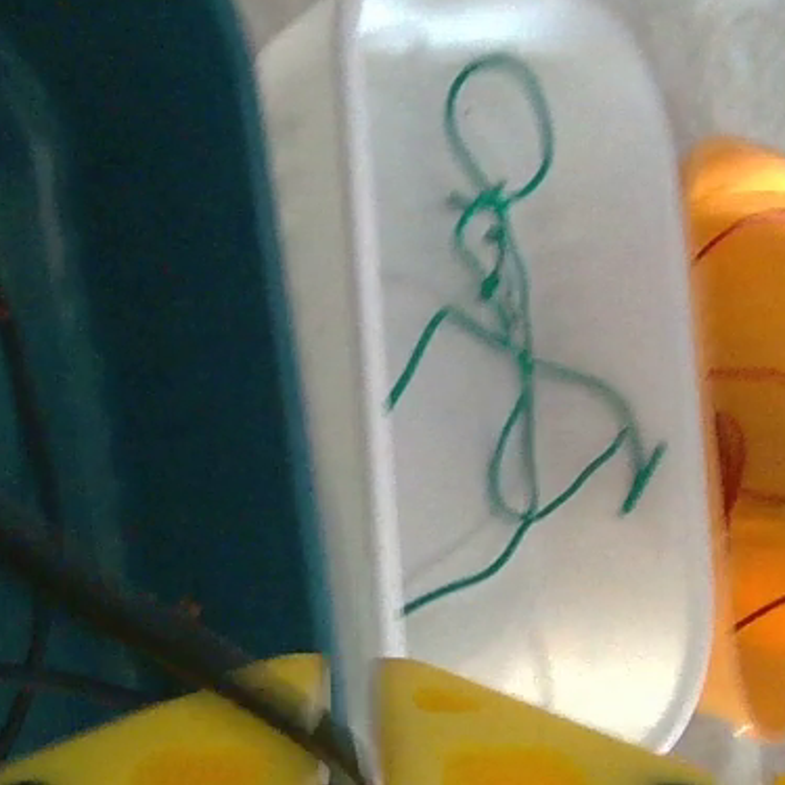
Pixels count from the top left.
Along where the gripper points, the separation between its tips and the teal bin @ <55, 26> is 12.5 cm.
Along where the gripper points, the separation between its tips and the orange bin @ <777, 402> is 30.9 cm.
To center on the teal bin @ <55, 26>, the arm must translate left.
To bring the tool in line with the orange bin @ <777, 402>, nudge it right.
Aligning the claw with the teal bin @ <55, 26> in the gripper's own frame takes 6.4 cm left and 6.7 cm up.
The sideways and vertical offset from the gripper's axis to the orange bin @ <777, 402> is 22.0 cm right and 11.4 cm down.
